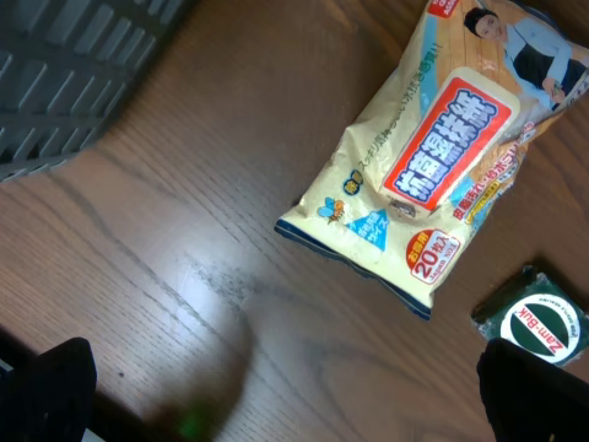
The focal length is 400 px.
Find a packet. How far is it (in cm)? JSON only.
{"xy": [488, 79], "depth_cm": 24.2}
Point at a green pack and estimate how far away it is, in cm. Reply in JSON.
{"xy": [529, 314], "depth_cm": 29.3}
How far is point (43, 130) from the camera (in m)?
0.219
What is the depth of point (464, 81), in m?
0.245
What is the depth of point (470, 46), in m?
0.240
